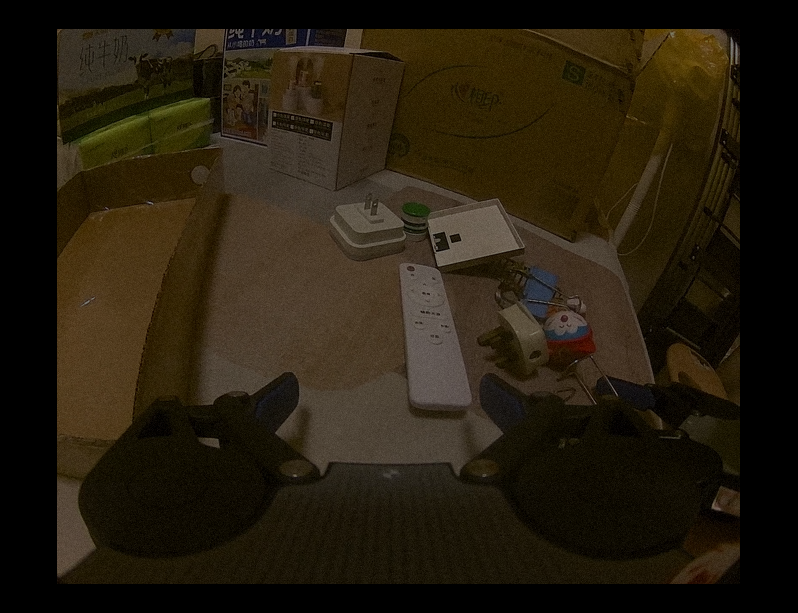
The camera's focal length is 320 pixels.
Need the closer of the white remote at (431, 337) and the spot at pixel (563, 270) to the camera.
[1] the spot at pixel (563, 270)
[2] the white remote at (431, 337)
2
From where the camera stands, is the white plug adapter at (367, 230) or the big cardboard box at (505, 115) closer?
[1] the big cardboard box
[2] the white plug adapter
2
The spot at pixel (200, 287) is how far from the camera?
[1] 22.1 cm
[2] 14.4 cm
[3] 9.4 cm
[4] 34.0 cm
1
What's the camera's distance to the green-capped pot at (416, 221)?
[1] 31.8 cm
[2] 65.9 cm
1
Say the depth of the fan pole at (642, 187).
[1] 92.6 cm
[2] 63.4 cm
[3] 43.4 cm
2
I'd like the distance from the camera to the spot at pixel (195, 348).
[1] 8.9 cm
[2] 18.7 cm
2
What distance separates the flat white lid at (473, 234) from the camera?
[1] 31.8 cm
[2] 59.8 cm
1
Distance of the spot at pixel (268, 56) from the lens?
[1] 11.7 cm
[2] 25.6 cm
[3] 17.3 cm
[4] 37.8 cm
4
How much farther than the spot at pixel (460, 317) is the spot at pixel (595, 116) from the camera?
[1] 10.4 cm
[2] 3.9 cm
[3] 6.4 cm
2
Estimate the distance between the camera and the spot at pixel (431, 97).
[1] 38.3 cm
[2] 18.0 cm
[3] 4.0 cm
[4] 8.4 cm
1
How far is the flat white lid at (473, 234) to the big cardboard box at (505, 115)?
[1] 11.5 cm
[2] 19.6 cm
2
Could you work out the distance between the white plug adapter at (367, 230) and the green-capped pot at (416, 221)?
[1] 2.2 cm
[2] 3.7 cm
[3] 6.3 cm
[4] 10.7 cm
3
